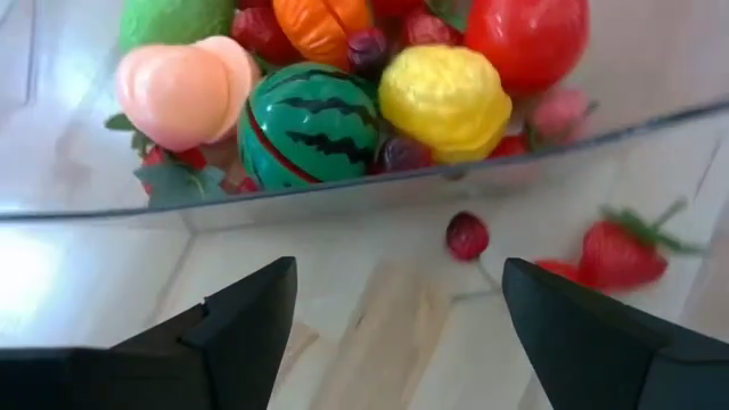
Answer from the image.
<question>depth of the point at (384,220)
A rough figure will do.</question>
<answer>Maybe 8 in.</answer>
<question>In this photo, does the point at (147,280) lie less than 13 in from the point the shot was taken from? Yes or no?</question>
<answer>Yes.</answer>
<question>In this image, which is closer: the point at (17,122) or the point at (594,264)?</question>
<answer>The point at (594,264), by the look of it.</answer>
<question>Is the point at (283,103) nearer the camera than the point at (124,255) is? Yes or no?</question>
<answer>Yes.</answer>
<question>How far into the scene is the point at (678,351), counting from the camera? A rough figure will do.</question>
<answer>That's 2 in.</answer>
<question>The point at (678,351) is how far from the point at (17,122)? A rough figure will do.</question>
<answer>The distance is about 14 in.</answer>
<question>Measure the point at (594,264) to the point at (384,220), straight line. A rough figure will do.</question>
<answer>I get 4 in.</answer>
